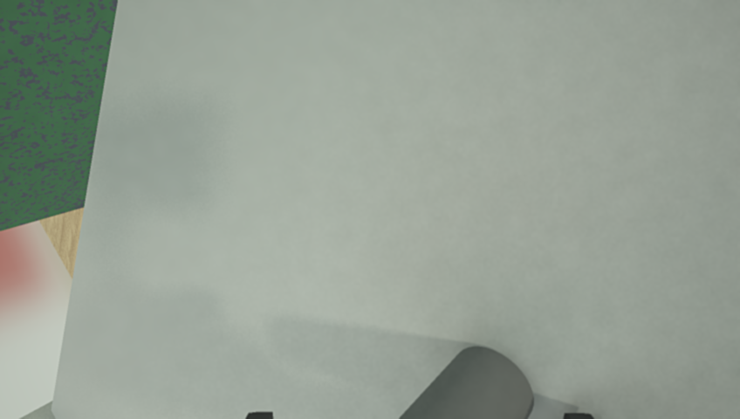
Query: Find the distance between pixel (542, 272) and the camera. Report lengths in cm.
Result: About 9.5 cm.
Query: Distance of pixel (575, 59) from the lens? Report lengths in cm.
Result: Roughly 7.8 cm from the viewpoint.
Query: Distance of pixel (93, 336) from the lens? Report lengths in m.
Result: The depth is 0.368 m.
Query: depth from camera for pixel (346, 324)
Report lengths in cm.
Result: 14.4 cm, roughly.
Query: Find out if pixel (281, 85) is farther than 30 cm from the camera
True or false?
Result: false
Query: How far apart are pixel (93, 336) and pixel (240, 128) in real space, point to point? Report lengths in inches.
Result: Best guess: 12.4 in.
